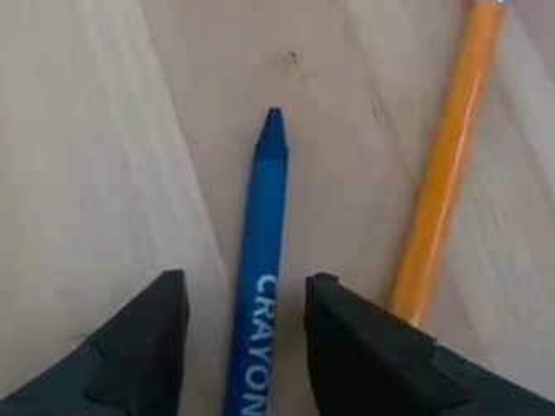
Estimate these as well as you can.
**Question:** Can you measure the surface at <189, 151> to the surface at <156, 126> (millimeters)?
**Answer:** around 9 mm

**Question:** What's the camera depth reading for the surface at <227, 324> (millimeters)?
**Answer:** around 107 mm

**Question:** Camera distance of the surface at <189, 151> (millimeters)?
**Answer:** around 114 mm

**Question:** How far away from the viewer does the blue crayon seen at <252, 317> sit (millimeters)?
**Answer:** around 106 mm

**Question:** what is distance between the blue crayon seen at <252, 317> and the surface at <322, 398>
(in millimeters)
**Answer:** around 20 mm

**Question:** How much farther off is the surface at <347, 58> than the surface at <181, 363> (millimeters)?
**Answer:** around 29 mm

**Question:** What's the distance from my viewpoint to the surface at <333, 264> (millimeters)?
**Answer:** around 116 mm

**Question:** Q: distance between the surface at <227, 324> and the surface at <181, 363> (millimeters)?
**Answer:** around 12 mm

